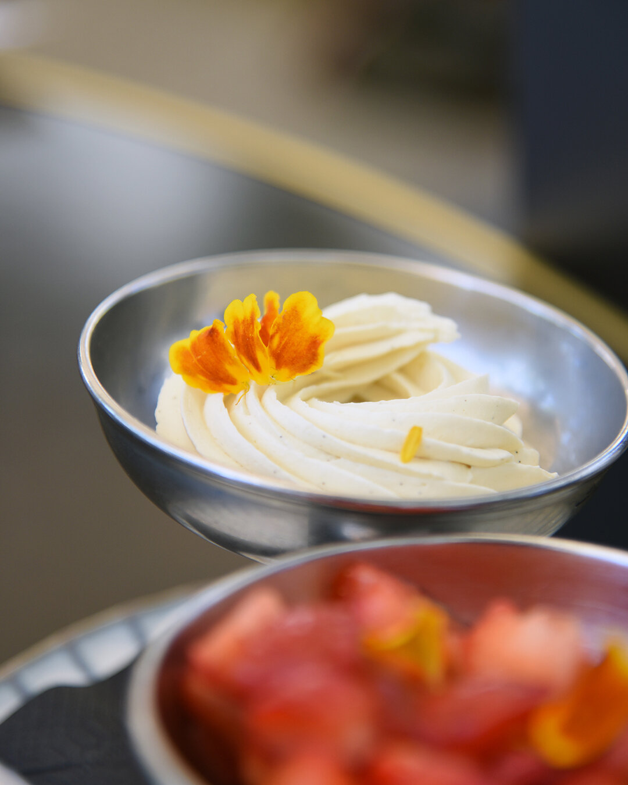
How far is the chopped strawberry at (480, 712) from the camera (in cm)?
38.6
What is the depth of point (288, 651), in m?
0.39
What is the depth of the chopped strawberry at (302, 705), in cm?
38.4
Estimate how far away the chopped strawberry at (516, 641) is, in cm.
39.8
